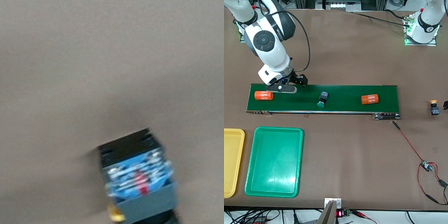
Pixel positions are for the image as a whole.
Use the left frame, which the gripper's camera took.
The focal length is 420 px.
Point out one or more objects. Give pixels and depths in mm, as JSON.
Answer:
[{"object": "yellow-capped button", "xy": [142, 195], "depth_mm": 230}]

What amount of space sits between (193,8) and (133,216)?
0.387 feet

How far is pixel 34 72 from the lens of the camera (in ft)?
0.743

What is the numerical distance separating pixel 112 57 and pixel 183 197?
102 millimetres

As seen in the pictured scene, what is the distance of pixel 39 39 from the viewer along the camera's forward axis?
22.1cm

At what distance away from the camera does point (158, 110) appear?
0.246 meters

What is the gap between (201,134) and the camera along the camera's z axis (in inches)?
10.03

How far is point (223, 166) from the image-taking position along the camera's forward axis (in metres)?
0.264

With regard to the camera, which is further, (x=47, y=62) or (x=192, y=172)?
(x=192, y=172)

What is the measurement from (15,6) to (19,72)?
36 millimetres

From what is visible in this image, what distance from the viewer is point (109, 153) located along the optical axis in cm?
23.5

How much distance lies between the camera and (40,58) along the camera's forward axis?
0.224m

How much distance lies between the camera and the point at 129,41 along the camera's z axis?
22.9cm

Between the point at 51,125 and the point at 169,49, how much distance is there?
3.13 inches

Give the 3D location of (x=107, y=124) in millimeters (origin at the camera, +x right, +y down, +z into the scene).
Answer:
(-3, 7, 244)

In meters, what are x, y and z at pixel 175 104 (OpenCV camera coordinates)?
(0.036, -0.005, 0.246)
